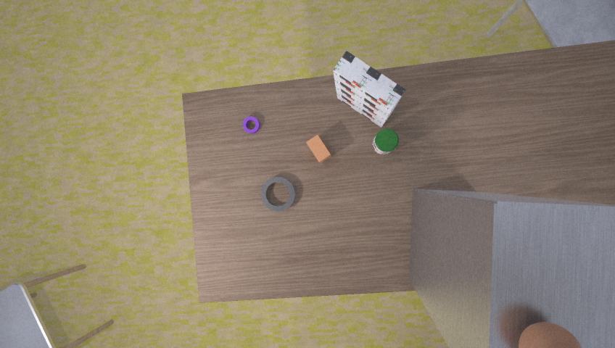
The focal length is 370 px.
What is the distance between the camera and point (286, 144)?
3.907ft

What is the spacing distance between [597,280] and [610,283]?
0.052 feet

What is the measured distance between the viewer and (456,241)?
65.8cm

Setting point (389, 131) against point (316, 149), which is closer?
point (389, 131)

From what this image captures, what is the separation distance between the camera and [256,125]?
118.4 centimetres

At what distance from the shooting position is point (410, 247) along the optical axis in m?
1.132

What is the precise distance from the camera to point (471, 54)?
6.687ft

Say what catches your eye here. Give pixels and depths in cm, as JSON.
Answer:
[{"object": "can", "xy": [385, 141], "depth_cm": 103.5}, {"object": "box", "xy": [365, 89], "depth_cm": 86.4}, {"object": "block", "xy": [318, 148], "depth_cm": 111.9}]

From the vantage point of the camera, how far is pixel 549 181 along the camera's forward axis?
109.8 cm

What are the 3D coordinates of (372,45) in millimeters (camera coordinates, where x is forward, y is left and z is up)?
(2101, -368, 729)

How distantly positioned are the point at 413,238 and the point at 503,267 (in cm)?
60.3

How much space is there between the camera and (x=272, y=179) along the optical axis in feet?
3.839

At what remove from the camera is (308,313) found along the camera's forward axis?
6.956ft

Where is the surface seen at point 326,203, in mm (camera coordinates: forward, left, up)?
(1173, -61, -93)

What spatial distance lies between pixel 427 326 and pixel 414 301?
0.153 meters

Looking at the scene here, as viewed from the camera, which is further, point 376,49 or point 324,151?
point 376,49

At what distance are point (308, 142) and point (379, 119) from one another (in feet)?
0.723
